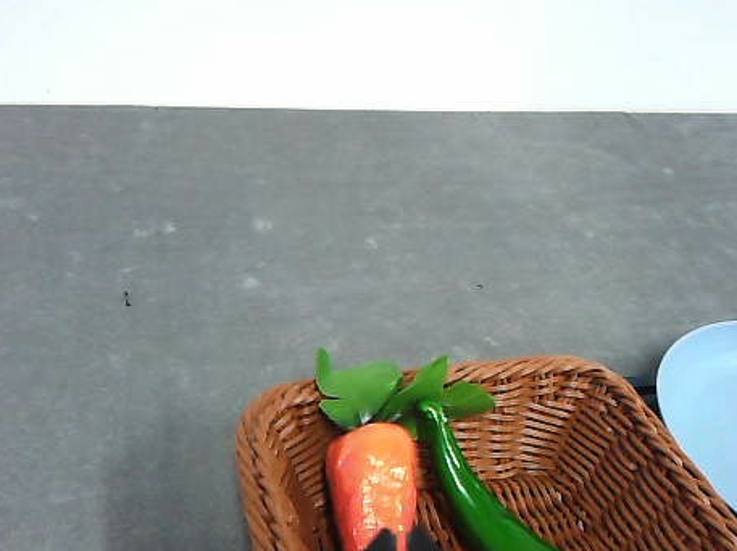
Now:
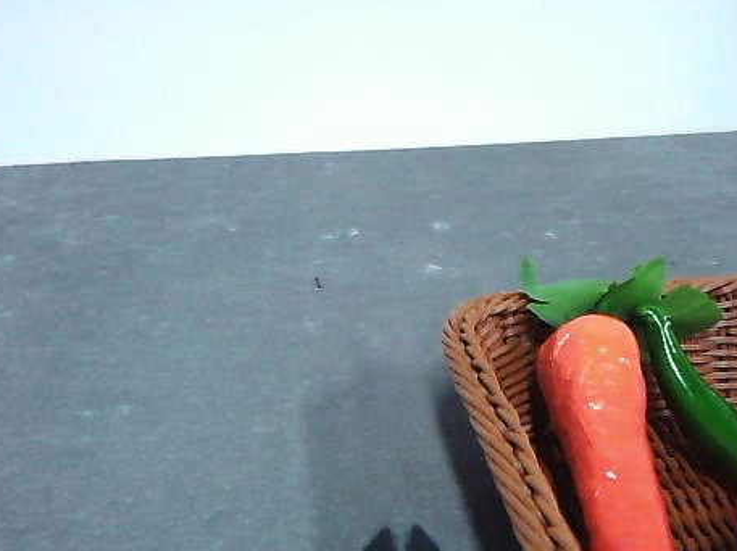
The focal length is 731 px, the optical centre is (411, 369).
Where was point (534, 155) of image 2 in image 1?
[367, 129]
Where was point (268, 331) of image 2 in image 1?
[70, 366]
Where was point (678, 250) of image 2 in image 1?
[487, 269]
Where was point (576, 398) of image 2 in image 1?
[353, 514]
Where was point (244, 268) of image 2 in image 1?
[45, 276]
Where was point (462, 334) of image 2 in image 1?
[253, 443]
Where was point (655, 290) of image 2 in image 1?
[437, 384]
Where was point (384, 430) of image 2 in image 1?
[186, 497]
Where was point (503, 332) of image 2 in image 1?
[299, 422]
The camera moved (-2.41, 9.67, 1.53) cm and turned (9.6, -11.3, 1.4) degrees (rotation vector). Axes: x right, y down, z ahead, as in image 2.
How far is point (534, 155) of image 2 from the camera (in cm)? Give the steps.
In image 1: (367, 129)
Lens distortion: small
With the camera's turn undone = (367, 129) rotated by (-9.6, 11.3, -1.4) degrees = (507, 257)
Shift in y = 257 − 155 = 102 px
Pixels from centre = 257 − 369 = -112 px
Depth = (focal length × move down − pixels from centre × move ahead) / shift = (731 × 9.67 − (-112) × 1.53) / 102 = (7068.77 − (-171.36)) / 102 = 7240.13 / 102 = 71.0 cm
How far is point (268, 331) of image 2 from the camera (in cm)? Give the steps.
In image 1: (70, 366)
Lens distortion: small
With the camera's turn undone = (70, 366) rotated by (-9.6, 11.3, -1.4) degrees = (231, 492)
Shift in y = 492 − 331 = 161 px
Pixels from centre = 492 − 369 = 123 px
Depth = (focal length × move down − pixels from centre × move ahead) / shift = (731 × 9.67 − 123 × 1.53) / 161 = (7068.77 − 188.19) / 161 = 6880.58 / 161 = 42.7 cm
